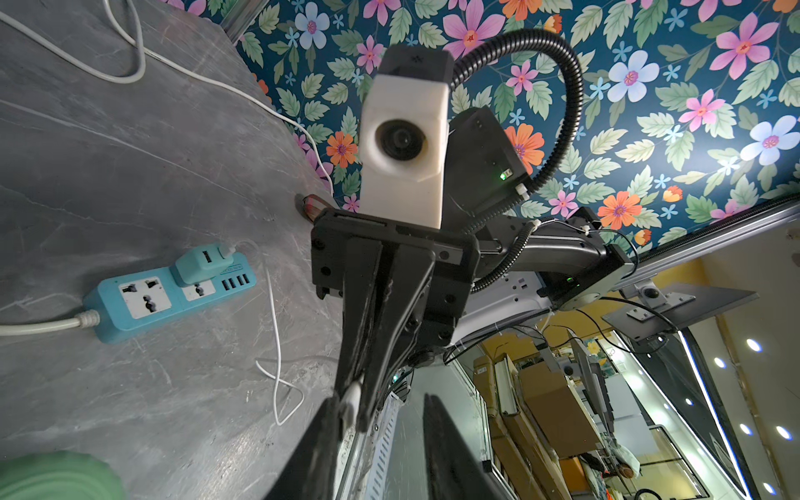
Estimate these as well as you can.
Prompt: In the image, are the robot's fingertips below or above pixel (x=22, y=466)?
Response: Above.

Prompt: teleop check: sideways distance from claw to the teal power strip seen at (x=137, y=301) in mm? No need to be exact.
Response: 234 mm left.

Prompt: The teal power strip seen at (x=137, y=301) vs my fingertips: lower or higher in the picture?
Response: Higher.

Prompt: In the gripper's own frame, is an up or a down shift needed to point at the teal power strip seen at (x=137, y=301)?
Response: Down.

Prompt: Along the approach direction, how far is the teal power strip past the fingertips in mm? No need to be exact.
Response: 153 mm.

